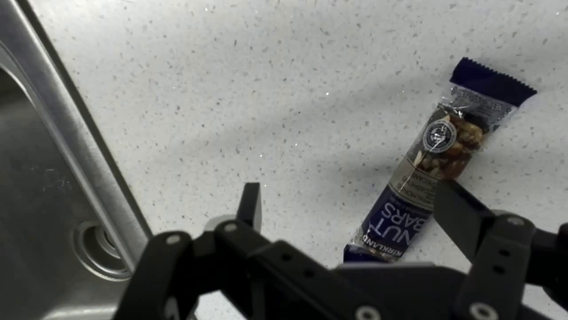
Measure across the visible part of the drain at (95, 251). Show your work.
Actual size ≈ 10.9 cm
Opposite edges: (79, 225), (114, 280)
Apparent size = sqrt((114 - 79)^2 + (280 - 225)^2) = 65 px
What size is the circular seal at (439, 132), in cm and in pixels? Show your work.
Actual size ≈ 2.0 cm
Opposite edges: (439, 119), (439, 152)
Apparent size = 152 - 119 = 33 px
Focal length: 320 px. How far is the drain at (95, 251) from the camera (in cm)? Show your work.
Distance = focal length * actual size / apparent size = 320 * 10.9 / 65 = 53.7 cm
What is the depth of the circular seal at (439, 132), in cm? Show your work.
Distance = focal length * actual size / apparent size = 320 * 2.0 / 33 = 19.4 cm
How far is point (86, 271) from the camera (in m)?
0.534
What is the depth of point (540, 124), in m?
0.197
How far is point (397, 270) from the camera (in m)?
0.092
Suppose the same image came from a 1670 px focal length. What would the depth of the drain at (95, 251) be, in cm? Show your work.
Distance = focal length * actual size / apparent size = 1670 * 10.9 / 65 = 280.0 cm
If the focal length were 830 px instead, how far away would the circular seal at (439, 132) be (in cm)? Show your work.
Distance = focal length * actual size / apparent size = 830 * 2.0 / 33 = 50.3 cm
